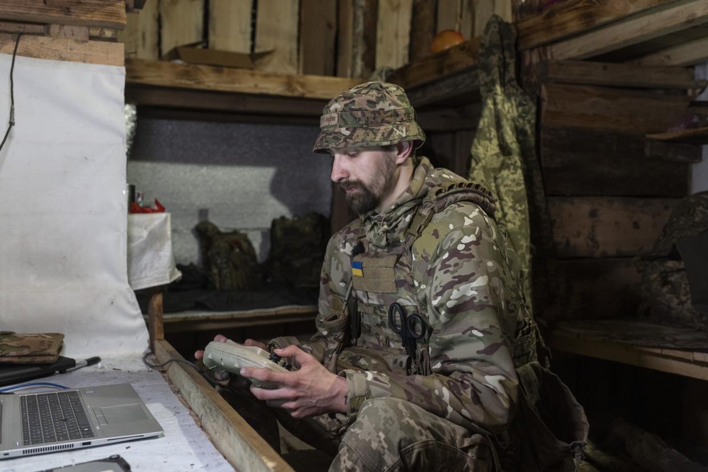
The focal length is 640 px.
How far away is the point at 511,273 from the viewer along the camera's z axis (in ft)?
7.22

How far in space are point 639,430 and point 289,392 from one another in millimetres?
2309

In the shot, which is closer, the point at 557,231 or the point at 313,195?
the point at 557,231

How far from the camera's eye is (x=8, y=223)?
8.32 ft

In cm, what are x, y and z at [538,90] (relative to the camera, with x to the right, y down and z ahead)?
(100, -79, 346)

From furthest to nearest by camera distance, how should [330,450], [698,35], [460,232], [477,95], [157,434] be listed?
[477,95], [698,35], [330,450], [460,232], [157,434]

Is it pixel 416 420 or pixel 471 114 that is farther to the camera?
pixel 471 114

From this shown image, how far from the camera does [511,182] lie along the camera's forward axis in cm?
334

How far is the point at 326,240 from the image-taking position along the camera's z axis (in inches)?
223

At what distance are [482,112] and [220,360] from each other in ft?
7.13

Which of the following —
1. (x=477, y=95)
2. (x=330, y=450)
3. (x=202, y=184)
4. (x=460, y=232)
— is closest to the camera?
(x=460, y=232)

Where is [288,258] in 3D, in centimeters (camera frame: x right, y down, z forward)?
(-56, 19, 550)

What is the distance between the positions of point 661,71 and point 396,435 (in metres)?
2.92

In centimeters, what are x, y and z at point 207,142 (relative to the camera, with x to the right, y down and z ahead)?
(-129, -82, 561)

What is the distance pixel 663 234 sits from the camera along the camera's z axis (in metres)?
3.45

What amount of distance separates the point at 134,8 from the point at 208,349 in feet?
5.23

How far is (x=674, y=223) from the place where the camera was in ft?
11.2

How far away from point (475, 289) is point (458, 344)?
17 centimetres

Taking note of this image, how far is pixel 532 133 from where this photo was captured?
345cm

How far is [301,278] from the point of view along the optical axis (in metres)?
5.28

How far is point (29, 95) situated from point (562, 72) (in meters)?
2.58

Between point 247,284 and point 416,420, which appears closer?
point 416,420

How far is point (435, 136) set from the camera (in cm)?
574
